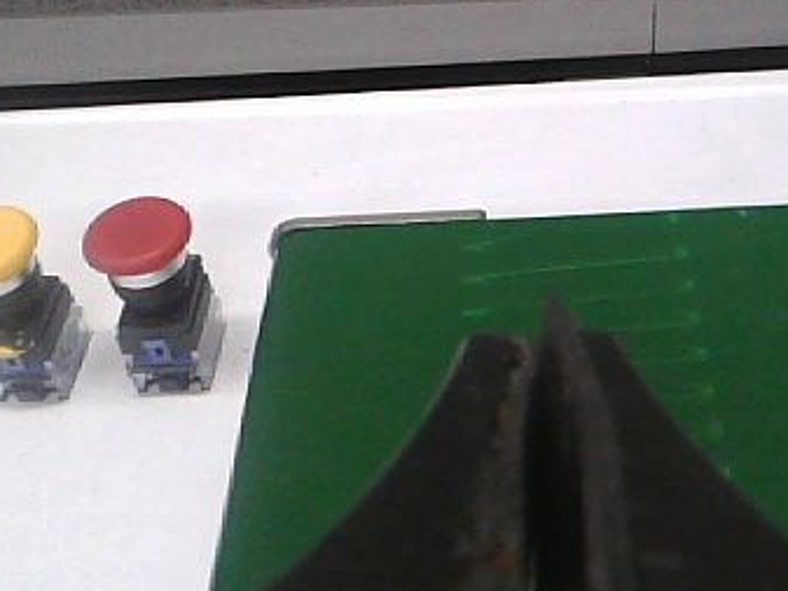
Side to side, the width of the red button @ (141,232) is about 0.038 m.
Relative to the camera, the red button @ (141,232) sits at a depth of 0.418 m.
